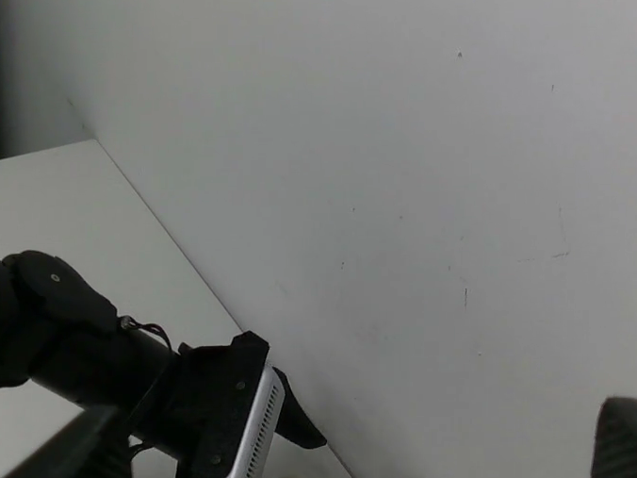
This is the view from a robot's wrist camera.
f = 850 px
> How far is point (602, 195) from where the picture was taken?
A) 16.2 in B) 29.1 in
A
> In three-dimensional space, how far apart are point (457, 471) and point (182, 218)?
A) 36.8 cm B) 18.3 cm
A
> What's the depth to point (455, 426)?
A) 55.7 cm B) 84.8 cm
A
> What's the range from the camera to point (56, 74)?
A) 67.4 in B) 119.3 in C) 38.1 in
C
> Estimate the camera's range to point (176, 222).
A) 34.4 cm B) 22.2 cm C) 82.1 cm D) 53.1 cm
C
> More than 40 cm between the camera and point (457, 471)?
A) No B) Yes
B
